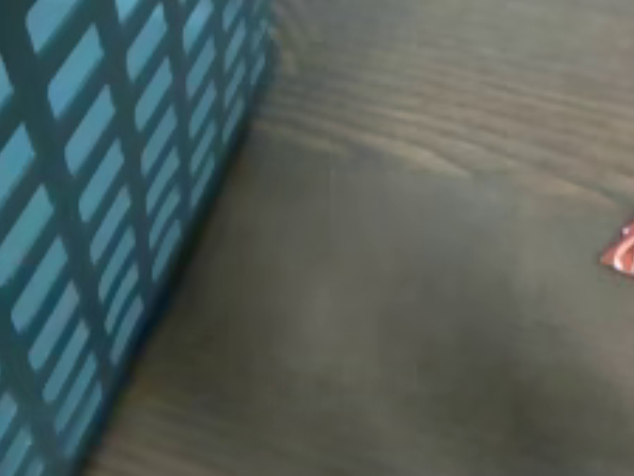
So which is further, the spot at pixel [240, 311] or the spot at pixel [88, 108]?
the spot at pixel [240, 311]
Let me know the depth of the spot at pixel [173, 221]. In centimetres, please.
37.1 centimeters
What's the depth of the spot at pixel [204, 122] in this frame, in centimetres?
37.0 centimeters
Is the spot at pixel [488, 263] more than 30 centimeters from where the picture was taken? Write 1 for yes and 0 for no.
1
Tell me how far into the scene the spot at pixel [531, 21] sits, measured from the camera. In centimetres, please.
50.7 centimeters
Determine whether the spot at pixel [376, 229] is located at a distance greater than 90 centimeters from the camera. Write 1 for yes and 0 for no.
0
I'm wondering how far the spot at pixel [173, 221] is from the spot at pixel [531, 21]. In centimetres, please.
25.2 centimeters
